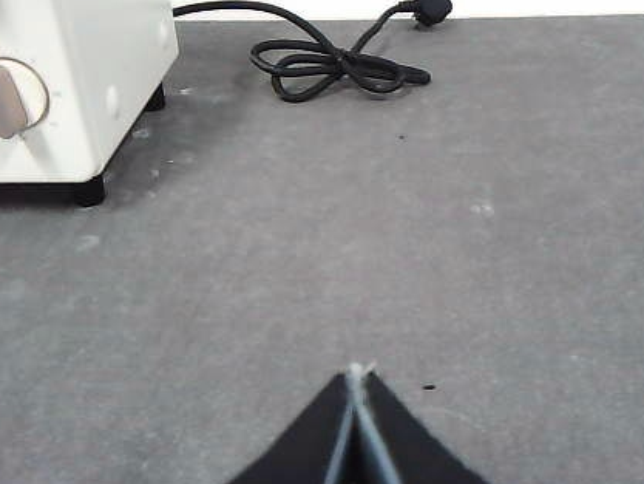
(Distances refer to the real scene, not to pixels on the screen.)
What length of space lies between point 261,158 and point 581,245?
215 mm

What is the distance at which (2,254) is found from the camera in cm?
38.3

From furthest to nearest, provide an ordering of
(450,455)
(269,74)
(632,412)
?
1. (269,74)
2. (632,412)
3. (450,455)

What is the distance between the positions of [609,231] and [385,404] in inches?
12.24

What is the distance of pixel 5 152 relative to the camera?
0.376 m

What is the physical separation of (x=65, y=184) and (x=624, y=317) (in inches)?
13.05

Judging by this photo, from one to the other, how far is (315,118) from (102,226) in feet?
0.623

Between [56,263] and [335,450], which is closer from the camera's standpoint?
[335,450]

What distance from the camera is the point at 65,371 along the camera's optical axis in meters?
0.306

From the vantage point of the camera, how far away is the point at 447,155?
0.468 meters

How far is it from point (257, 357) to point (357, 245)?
0.328 feet

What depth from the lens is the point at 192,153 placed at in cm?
47.8

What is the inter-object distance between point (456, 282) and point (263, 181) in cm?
15.3

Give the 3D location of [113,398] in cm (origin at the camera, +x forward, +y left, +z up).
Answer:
(29.2, 8.6, -6.4)

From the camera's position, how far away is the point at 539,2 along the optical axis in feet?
2.321

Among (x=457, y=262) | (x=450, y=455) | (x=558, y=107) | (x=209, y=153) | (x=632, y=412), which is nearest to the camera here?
(x=450, y=455)

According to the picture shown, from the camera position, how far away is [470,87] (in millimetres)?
567

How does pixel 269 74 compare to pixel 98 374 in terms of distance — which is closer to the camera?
pixel 98 374

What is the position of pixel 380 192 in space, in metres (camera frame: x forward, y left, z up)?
(0.428, -0.036, 0.031)

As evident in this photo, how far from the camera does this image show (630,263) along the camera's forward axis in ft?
1.166

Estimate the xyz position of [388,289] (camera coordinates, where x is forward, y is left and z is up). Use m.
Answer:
(0.346, -0.033, -0.024)

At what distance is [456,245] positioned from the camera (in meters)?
0.377

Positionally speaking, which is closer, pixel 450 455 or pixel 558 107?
pixel 450 455
